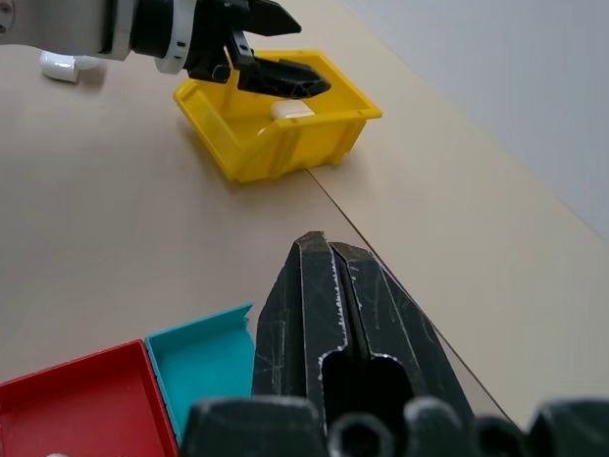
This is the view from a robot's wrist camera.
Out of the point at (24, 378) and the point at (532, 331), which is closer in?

The point at (24, 378)

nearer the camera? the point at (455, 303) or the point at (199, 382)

The point at (199, 382)

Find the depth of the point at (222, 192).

0.362 m

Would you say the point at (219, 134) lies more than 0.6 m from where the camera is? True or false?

False

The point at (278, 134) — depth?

0.343 m

